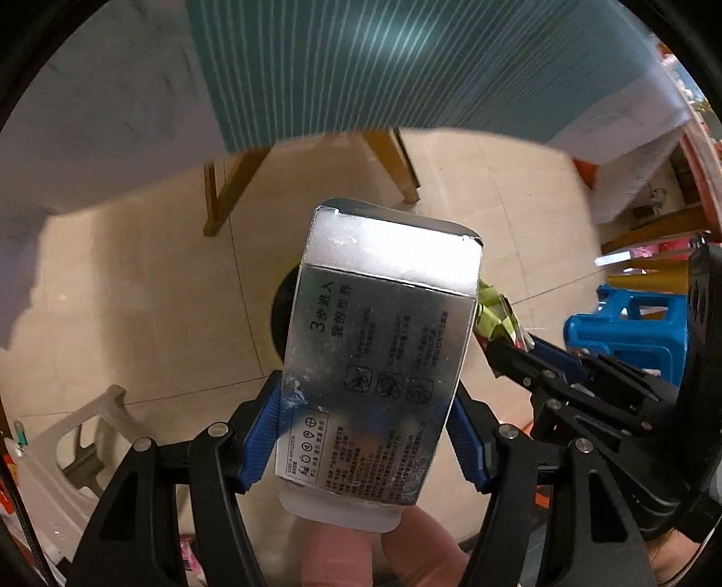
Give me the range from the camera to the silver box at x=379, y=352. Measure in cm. 8.2 cm
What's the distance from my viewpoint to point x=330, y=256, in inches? 3.2 in
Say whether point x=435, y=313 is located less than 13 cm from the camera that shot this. Yes
